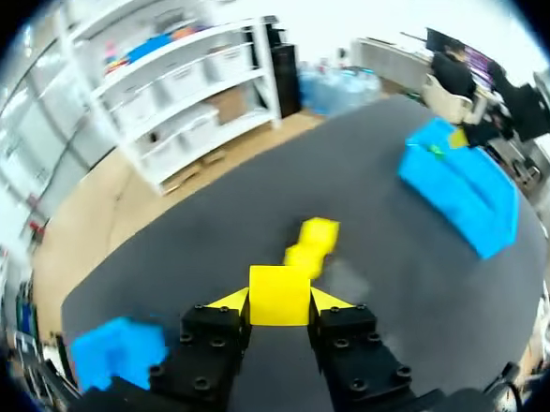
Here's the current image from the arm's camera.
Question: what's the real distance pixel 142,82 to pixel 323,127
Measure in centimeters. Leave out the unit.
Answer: 155.7

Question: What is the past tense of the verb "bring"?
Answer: The past tense of "bring" is "brought".

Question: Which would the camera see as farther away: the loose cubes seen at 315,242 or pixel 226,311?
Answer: loose cubes seen at 315,242

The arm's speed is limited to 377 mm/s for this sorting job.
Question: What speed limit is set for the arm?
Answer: The arm's speed limit is 377 mm/s.

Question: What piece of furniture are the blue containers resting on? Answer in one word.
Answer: Table

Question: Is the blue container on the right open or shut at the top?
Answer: Open at the top

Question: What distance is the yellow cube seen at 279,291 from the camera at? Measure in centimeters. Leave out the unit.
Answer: 9.8

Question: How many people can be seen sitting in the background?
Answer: One person can be seen sitting in the background.

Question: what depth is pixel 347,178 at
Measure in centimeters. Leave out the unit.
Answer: 29.5

